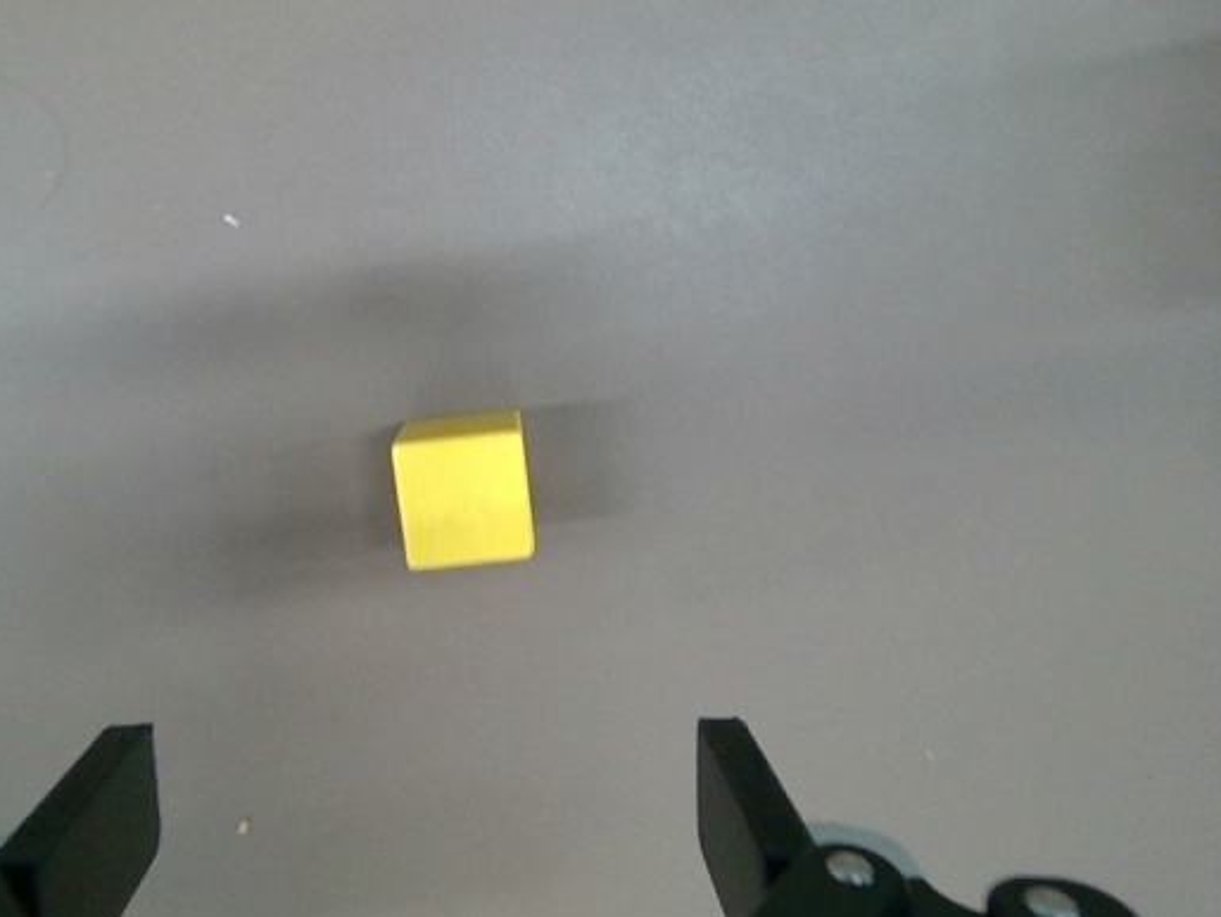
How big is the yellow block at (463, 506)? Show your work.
Real size ≈ 5.9 cm
Endpoints: (454, 416), (470, 564)
Apparent size = sqrt((470 - 454)^2 + (564 - 416)^2) = 149 px
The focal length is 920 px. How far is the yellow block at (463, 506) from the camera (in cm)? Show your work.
Depth = focal length * real size / apparent size = 920 * 5.9 / 149 = 36.4 cm
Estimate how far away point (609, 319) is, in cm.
38.1
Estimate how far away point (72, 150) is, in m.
0.376
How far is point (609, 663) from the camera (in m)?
0.407
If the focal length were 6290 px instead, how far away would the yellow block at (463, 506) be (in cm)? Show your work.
Depth = focal length * real size / apparent size = 6290 * 5.9 / 149 = 249.1 cm
